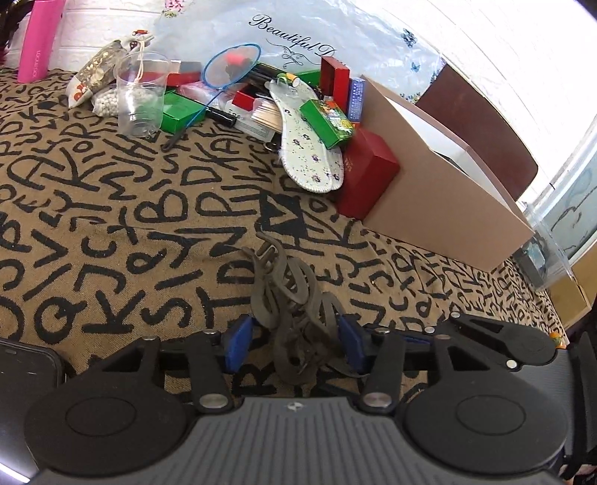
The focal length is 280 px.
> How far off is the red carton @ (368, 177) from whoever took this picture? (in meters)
~0.260 meters
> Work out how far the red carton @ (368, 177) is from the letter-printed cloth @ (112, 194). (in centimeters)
~23.1 centimeters
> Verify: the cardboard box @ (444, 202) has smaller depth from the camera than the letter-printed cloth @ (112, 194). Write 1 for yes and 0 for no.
0
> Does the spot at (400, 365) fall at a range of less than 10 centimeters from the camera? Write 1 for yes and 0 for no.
1
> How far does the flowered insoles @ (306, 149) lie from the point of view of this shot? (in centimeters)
~26.4 centimeters
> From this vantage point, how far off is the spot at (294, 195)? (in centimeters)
~27.3 centimeters
